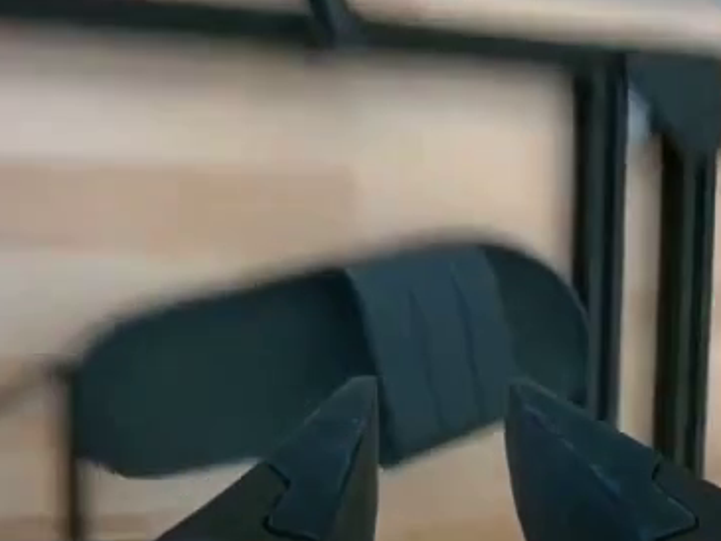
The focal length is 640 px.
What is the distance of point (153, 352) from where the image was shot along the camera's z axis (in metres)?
0.296

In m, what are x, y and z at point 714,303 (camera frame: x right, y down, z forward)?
(0.196, 0.018, 0.343)

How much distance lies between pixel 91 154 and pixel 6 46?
0.055m

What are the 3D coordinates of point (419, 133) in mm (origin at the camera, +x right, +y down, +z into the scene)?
(30, -67, 318)

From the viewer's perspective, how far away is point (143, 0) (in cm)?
28.6

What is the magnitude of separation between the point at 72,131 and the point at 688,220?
0.991 ft

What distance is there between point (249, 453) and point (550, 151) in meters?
0.213

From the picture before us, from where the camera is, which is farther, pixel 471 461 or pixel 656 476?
pixel 471 461

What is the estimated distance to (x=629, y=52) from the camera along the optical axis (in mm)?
320

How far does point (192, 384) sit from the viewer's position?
298 mm

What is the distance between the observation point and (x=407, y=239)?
31.9cm

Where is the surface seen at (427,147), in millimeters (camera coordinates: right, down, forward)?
(34, -61, 319)

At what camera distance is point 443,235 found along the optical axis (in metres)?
0.321

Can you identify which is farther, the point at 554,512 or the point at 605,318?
the point at 605,318

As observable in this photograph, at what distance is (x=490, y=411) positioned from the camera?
0.279m

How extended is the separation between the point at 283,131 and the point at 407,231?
3.01 inches

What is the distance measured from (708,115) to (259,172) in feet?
0.760

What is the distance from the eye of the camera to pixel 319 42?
303 millimetres

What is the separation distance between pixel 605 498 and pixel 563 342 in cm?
25.9

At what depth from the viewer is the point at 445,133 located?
32.0 centimetres
